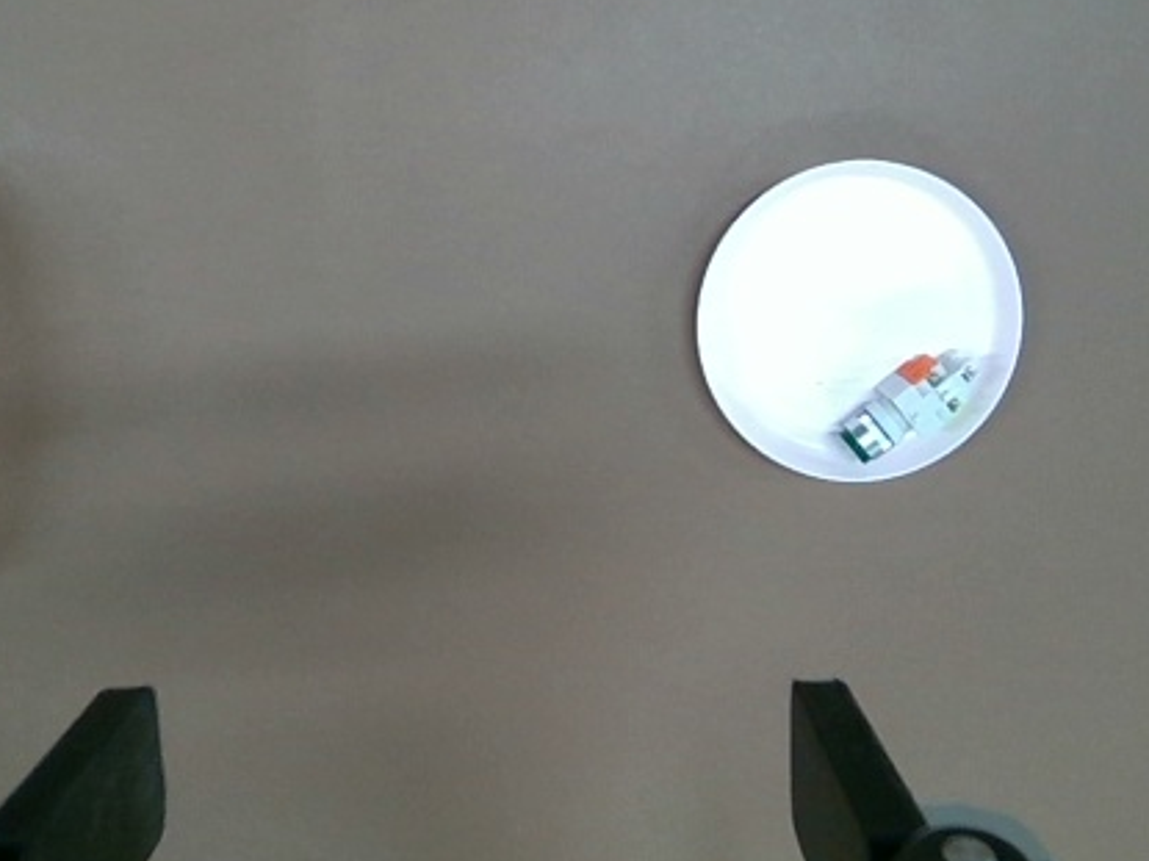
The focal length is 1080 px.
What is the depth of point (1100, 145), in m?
0.610
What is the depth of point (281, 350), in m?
0.638
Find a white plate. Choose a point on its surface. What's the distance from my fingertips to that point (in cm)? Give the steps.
Where the fingertips would meet: pixel (476, 704), depth ≈ 16.4 cm
White plate: pixel (862, 267), depth ≈ 61.7 cm
Ahead = object depth - fingertip depth = 61.7 - 16.4 = 45.3 cm
Right of the fingertips ≈ 19.3 cm
Down from the fingertips ≈ -8.7 cm
Straight-line distance = √(ahead² + right² + down²) = √(45.3² + 19.3² + (-8.7)²) = 50.0 cm
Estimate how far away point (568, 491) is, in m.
0.643
